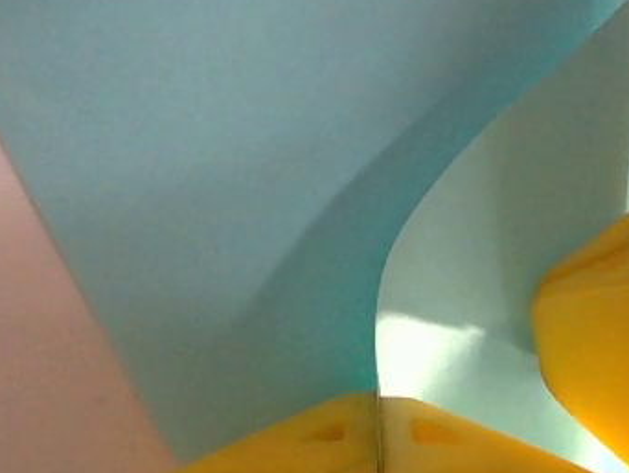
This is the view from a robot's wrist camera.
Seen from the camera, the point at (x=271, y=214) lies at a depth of 9.7 cm.
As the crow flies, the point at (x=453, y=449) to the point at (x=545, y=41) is 6.4 cm.
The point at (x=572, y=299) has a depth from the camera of 8.7 cm.
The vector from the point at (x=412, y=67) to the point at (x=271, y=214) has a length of 3.0 cm.
